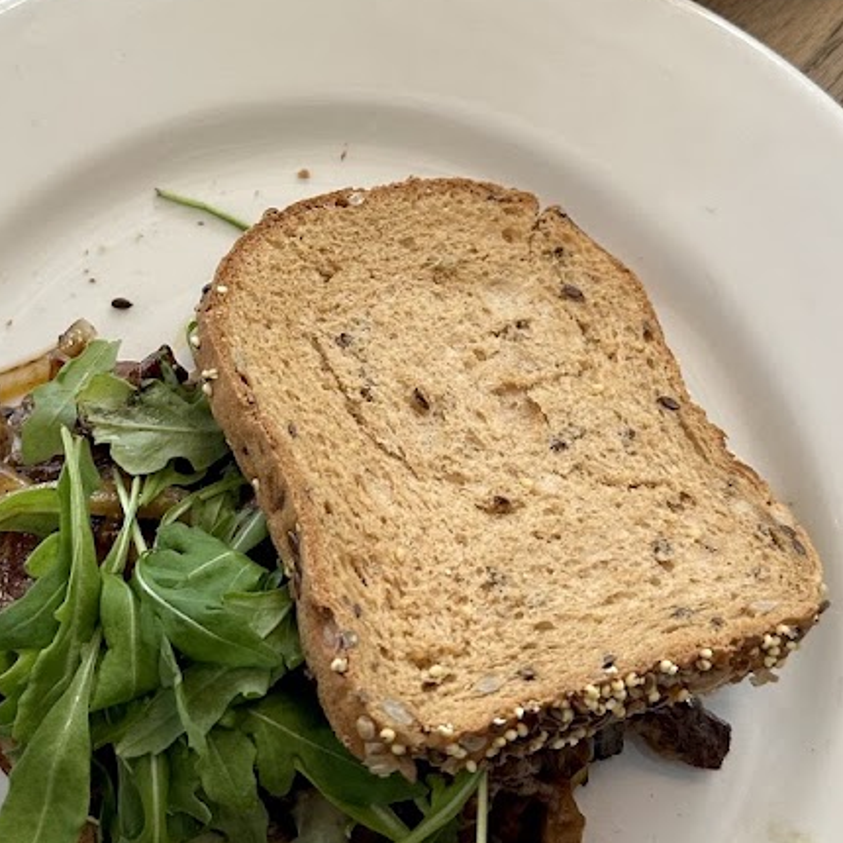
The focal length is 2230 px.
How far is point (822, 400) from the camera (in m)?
0.446
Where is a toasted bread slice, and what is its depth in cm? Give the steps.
Pixel: (485, 473)
Edge pixels: (263, 218), (687, 694)
Size in pixels = sqrt((687 - 263)**2 + (694 - 218)**2) = 637 px
Actual size ~ 12.4 cm
Distance = focal length * actual size / size in pixels = 2230 * 12.4 / 637 = 43.4 cm
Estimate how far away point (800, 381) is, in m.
0.449
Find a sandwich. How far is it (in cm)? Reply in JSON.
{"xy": [326, 616], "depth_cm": 41.1}
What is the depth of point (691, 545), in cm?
42.8
